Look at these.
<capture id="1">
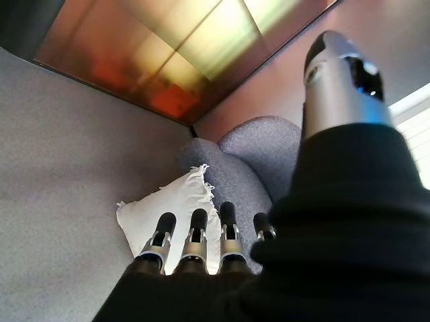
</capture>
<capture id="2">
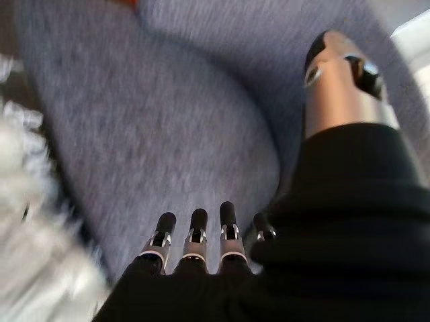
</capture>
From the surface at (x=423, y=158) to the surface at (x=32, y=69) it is 75 cm.
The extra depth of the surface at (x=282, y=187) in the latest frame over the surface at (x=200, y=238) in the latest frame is 47 cm.
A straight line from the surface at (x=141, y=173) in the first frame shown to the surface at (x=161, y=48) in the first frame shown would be 71 cm long.
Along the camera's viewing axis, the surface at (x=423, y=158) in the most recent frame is 46 cm out.
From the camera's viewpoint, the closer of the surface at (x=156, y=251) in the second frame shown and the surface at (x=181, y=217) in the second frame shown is the surface at (x=156, y=251) in the second frame shown.
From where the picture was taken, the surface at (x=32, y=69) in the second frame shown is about 28 cm away.
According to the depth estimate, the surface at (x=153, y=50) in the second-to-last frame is 116 cm from the camera.
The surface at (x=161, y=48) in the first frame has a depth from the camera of 117 cm.
